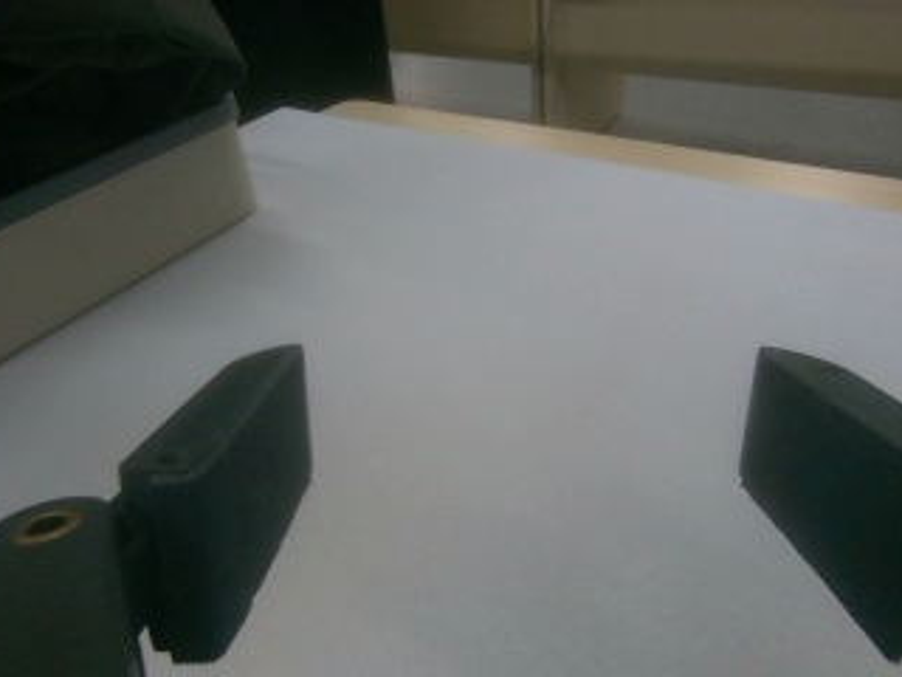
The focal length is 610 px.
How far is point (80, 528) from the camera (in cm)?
6.0
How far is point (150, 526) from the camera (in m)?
0.064
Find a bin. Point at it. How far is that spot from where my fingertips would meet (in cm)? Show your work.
Where the fingertips would meet: pixel (517, 385), depth ≈ 11.2 cm
Bin: pixel (54, 255), depth ≈ 35.4 cm
Ahead = object depth - fingertip depth = 35.4 - 11.2 = 24.2 cm
Right of the fingertips ≈ -25.0 cm
Down from the fingertips ≈ -5.8 cm
Distance = √(ahead² + right² + down²) = √(24.2² + (-25.0)² + (-5.8)²) = 35.3 cm
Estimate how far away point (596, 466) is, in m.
0.268
